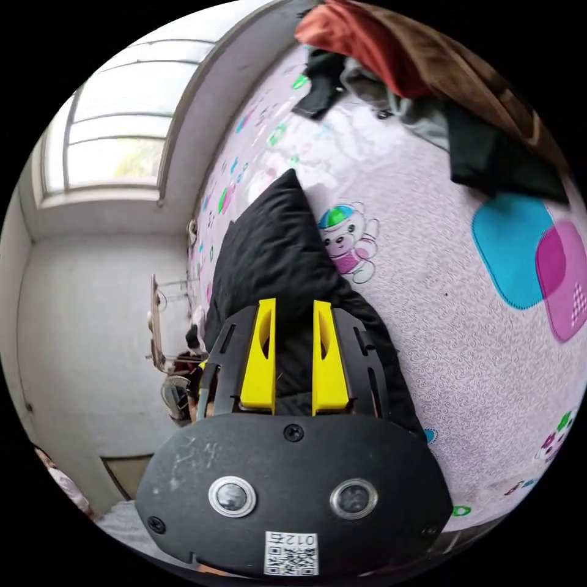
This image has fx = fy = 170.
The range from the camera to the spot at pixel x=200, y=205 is 97.7 inches.
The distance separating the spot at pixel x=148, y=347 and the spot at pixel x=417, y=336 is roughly 138.4 inches.
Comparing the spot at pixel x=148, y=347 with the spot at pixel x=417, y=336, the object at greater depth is the spot at pixel x=148, y=347.
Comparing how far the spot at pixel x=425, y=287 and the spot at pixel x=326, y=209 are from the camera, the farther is the spot at pixel x=326, y=209.
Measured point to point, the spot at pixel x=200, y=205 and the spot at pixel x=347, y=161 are 119.0 inches apart.
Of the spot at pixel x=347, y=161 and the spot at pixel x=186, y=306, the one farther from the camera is the spot at pixel x=186, y=306.
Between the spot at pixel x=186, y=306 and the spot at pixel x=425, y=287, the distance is 141.4 inches.
